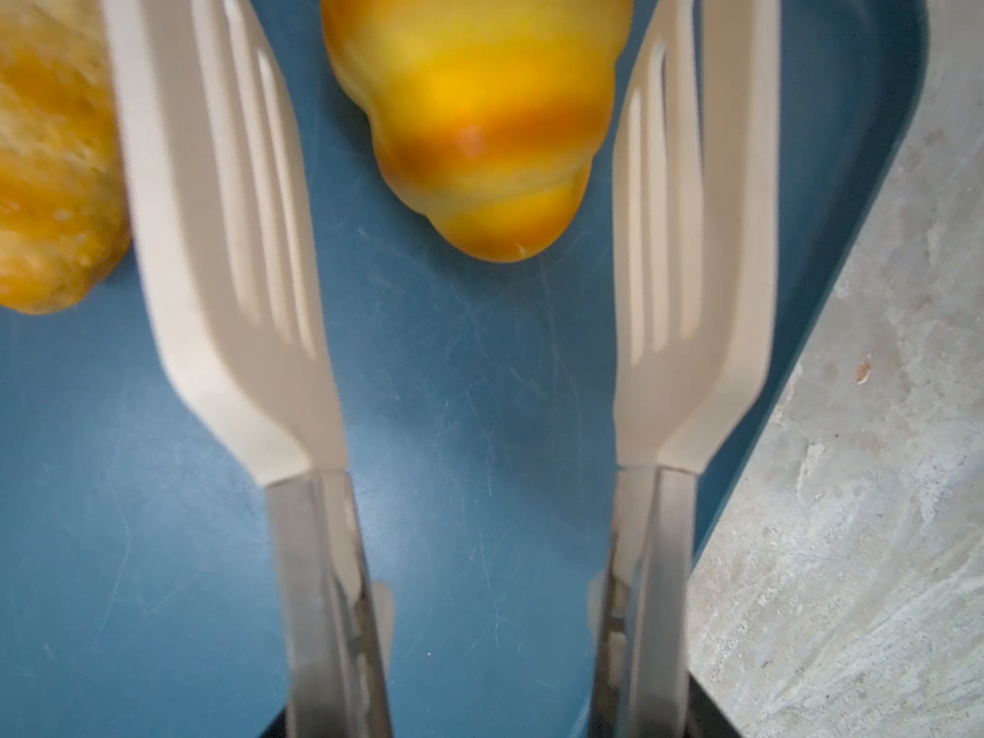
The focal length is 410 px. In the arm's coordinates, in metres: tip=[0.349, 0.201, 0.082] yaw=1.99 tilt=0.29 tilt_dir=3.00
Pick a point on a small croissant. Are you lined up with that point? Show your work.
Small croissant: at (478, 128)
Going straight down, the gripper lands at: (462, 508)
Error right in the picture ≈ 0.001 m
Error up in the picture ≈ 0.101 m
Picture right, in the arm's axes = (cos(yaw), sin(yaw)) = (cos(1.99), sin(1.99)) = (-0.407, 0.913)
Picture up, in the arm's axes = (-sin(yaw), cos(yaw)) = (-0.913, -0.407)
Move = error right * picture right + error up * picture up = 0.001 * (-0.407, 0.913) + 0.101 * (-0.913, -0.407) = (-0.093, -0.040) m
Target = tip + move = (0.349, 0.201) + (-0.093, -0.040) = (0.256, 0.161) m
Length of the move = sqrt((-0.093)^2 + (-0.040)^2) = 0.101 m
Lined up (within 0.02 m)? 0.101 >= 0.02, so no
